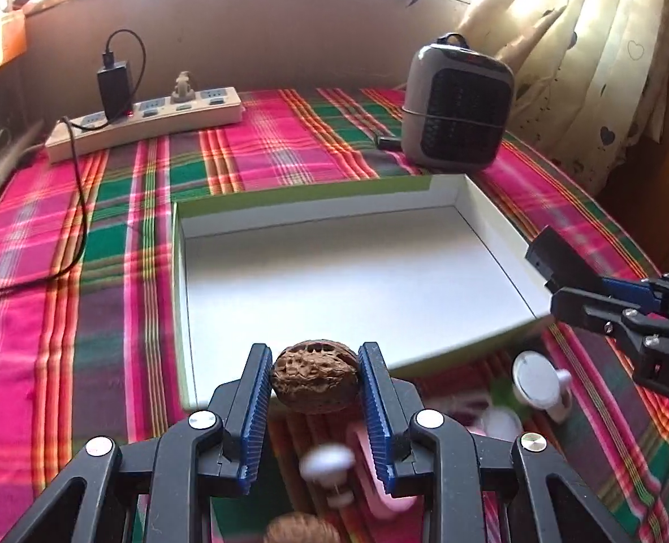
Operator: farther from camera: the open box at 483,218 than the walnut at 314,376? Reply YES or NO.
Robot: YES
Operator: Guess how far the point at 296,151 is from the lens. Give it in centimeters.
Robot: about 34.2 centimeters
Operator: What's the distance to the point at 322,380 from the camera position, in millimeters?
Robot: about 100 millimeters
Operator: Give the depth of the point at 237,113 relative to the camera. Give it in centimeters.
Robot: about 37.3 centimeters
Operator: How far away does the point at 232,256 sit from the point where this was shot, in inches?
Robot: about 9.2 inches
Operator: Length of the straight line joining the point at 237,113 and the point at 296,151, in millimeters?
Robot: about 104 millimeters
